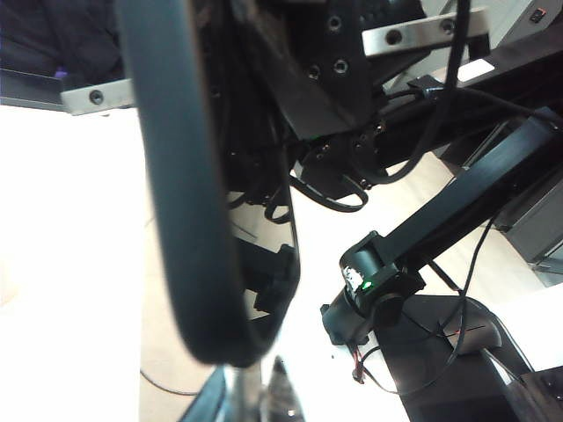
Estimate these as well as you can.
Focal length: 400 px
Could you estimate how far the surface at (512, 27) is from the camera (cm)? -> 315.4 centimeters
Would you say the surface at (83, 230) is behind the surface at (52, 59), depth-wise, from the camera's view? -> No
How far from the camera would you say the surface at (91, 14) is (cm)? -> 61.1 centimeters
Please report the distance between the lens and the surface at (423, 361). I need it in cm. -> 54.3 centimeters
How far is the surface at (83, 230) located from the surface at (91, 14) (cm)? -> 36.2 centimeters
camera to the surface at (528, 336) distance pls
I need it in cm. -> 68.1 centimeters
